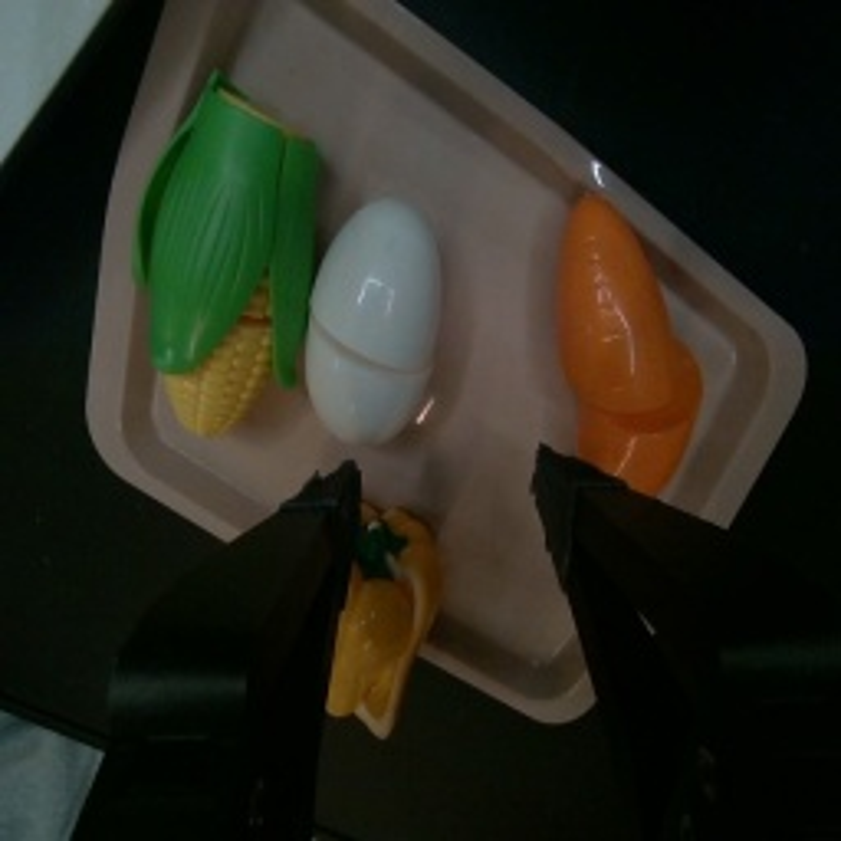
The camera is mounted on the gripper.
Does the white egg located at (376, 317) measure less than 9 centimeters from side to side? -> Yes
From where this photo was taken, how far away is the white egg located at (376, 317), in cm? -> 14.5 centimeters
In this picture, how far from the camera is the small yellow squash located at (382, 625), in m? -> 0.161 meters
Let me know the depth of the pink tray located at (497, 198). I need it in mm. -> 166 millimeters
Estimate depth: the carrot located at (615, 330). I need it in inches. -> 6.0 inches
